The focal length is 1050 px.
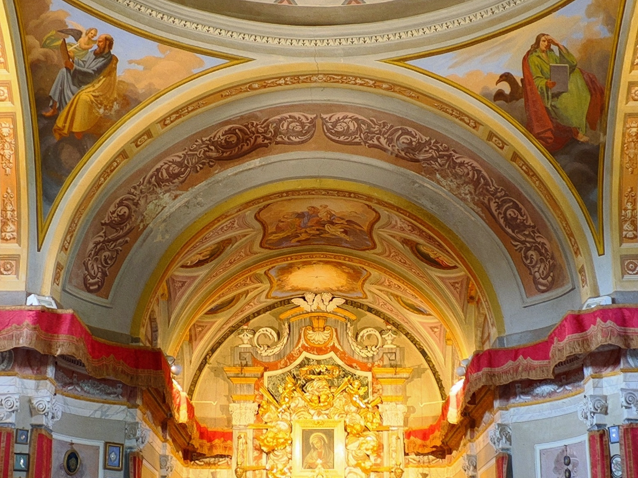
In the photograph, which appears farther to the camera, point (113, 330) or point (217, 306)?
point (217, 306)

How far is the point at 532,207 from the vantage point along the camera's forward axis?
612 inches

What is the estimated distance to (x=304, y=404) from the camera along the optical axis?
26.1m

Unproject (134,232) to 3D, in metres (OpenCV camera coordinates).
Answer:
(-2.86, -0.09, 16.34)

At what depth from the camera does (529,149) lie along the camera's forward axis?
1478 cm

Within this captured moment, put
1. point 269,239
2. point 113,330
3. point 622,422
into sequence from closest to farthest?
point 622,422 → point 113,330 → point 269,239

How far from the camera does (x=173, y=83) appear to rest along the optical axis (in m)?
14.7

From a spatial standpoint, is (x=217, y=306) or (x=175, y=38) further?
(x=217, y=306)

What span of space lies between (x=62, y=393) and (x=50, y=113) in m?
3.86

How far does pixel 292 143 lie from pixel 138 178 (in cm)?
268

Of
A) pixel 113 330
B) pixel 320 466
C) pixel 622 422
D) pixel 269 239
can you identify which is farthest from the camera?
pixel 320 466

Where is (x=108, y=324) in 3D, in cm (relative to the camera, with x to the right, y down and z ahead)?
(-323, 132, 1615)

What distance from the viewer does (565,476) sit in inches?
590

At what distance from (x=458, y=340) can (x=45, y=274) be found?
409 inches

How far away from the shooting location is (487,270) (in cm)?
1723

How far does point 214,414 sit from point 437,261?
9405 millimetres

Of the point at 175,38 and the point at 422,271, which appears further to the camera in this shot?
the point at 422,271

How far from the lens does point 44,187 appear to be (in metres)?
14.3

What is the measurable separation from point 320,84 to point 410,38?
1.48 metres

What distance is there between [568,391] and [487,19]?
17.7ft

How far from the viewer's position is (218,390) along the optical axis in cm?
2753

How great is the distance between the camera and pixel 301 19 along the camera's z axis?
1482 centimetres

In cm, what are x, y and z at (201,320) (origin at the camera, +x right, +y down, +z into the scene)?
(-279, 196, 2500)
